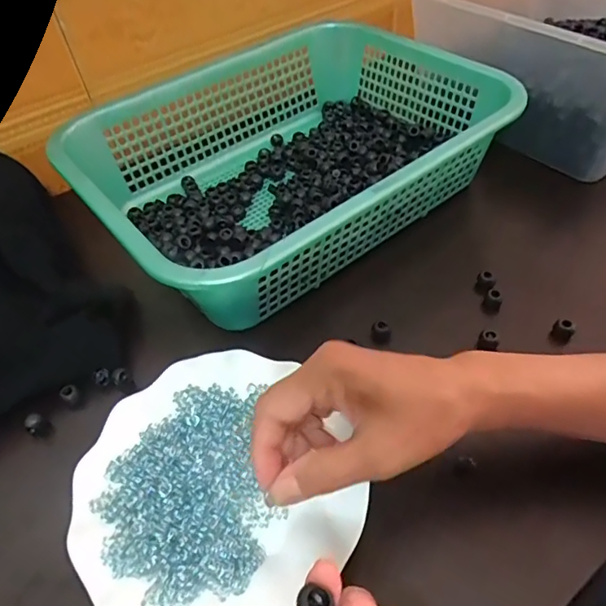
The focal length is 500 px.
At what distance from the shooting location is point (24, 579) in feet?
1.041

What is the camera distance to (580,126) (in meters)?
0.481

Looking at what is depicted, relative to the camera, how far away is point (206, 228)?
0.483 meters

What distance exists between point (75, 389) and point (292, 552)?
0.689 feet

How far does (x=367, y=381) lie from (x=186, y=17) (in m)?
0.488

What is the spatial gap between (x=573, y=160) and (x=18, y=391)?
1.859ft

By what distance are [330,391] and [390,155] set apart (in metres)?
0.332

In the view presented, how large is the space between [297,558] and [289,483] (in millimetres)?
70

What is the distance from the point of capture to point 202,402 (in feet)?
1.200

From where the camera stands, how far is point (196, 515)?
31.6 cm

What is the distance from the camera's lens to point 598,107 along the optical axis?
1.489 feet

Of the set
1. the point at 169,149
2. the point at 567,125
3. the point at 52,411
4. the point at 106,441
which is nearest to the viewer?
the point at 106,441

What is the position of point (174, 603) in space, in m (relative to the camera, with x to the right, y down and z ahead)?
(-0.072, 0.169, 0.283)

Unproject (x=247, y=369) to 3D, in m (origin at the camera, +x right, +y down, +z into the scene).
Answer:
(-0.042, 0.050, 0.381)

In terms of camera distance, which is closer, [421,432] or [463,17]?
[421,432]

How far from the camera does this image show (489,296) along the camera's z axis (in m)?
0.420

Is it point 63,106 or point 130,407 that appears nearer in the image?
point 130,407

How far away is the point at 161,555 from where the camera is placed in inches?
11.82

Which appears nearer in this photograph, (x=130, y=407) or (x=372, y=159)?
(x=130, y=407)

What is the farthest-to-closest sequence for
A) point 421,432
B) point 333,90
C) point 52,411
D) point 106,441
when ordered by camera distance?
1. point 333,90
2. point 52,411
3. point 106,441
4. point 421,432

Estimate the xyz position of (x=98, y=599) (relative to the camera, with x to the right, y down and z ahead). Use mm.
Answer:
(-115, 166, 283)

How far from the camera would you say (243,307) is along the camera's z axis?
40.0 cm

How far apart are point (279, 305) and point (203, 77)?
28.6 cm
